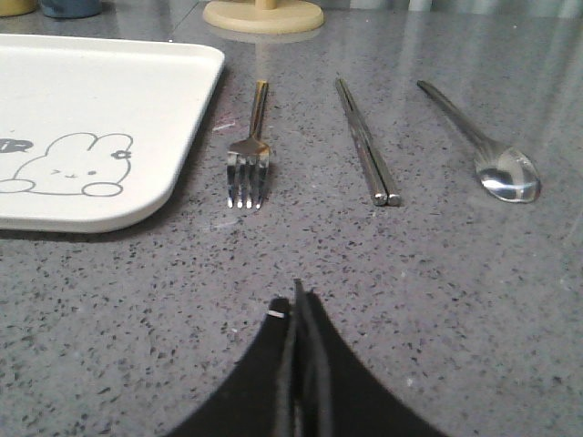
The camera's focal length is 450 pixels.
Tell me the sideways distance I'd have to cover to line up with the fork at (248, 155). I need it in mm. left by 26 millimeters
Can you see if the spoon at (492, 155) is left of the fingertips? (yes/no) no
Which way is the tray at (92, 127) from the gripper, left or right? left
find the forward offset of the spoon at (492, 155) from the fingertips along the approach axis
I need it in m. 0.177 meters
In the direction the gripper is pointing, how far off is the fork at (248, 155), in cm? 13.6 centimeters
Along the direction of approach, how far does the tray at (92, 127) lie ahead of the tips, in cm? 19.7 centimeters
